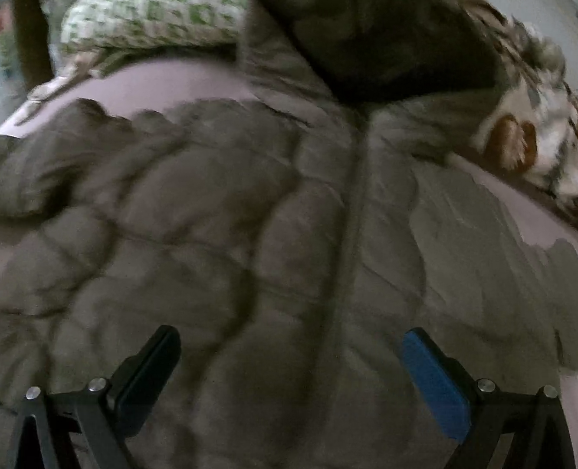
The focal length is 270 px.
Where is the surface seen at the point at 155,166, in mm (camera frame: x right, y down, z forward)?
(-100, -52, 180)

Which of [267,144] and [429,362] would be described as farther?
[267,144]

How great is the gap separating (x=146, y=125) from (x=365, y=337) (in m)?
0.253

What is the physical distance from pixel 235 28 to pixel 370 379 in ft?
1.407

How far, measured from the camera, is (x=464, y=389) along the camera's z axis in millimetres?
60

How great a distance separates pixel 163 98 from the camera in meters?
0.316

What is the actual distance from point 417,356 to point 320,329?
0.067 metres

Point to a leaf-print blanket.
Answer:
(545, 130)

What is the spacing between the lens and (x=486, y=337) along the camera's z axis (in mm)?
149

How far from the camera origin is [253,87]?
293 mm

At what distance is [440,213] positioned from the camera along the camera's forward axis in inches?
8.54

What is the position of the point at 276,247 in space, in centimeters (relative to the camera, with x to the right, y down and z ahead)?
(-0.8, 0.8, 17.1)

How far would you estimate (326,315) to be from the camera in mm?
154

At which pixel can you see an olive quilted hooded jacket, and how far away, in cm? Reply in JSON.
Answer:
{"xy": [207, 247], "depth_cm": 15.6}

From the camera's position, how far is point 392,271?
0.584 ft

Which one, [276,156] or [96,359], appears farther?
[276,156]

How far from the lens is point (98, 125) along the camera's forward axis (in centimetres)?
17.9

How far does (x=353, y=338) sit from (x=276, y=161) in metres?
0.147

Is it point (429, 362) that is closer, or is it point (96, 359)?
point (429, 362)
